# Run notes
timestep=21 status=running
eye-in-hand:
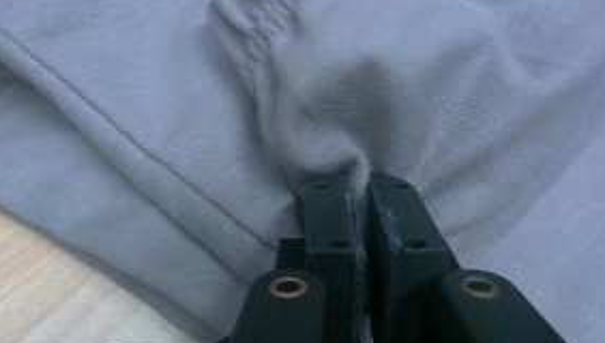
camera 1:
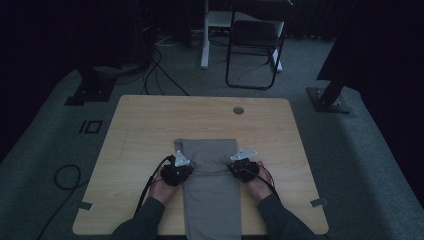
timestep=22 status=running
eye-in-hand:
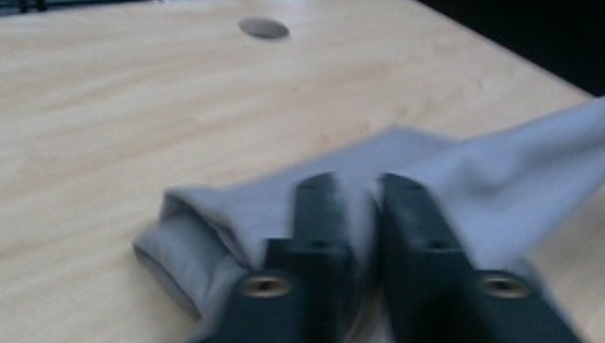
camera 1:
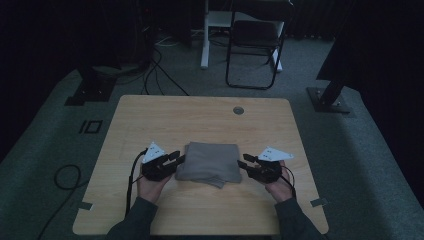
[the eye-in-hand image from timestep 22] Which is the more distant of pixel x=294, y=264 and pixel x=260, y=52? Pixel x=260, y=52.
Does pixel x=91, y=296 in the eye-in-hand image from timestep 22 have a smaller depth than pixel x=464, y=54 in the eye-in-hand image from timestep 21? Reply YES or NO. NO.
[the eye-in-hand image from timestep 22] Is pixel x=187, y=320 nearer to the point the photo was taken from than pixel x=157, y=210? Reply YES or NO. YES.
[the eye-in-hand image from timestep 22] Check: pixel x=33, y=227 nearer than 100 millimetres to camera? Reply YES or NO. NO.
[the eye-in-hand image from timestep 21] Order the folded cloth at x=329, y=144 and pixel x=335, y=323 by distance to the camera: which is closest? Pixel x=335, y=323.
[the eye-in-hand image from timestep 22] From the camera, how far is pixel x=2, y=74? 334 millimetres.
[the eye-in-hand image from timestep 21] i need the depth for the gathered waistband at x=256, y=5 115 millimetres.
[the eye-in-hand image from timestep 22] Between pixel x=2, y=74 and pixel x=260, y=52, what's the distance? 199 millimetres.
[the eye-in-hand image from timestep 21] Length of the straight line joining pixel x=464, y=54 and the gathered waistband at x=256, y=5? 50 millimetres.
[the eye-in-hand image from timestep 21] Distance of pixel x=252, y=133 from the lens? 112 millimetres.
